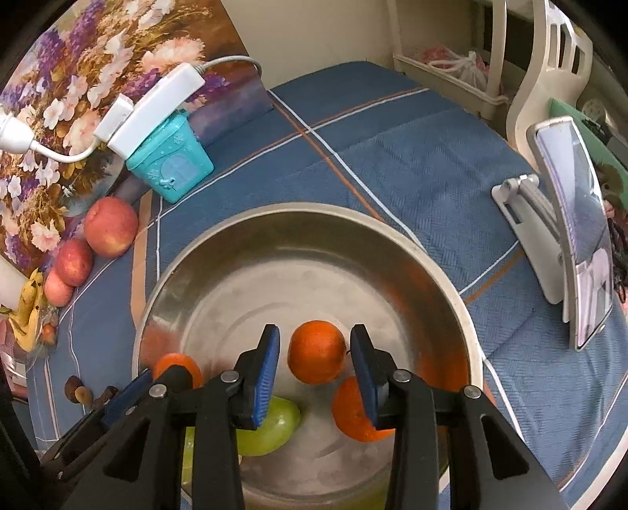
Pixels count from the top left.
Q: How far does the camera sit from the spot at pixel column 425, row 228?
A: 16.2 cm
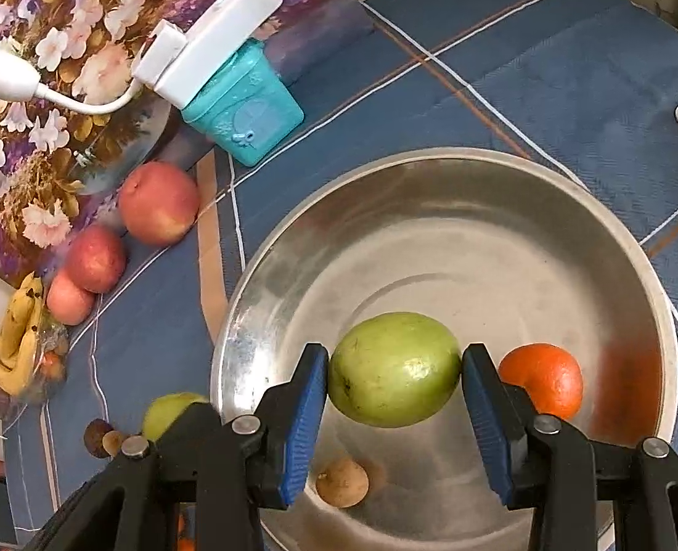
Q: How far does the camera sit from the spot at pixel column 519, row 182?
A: 16.5 cm
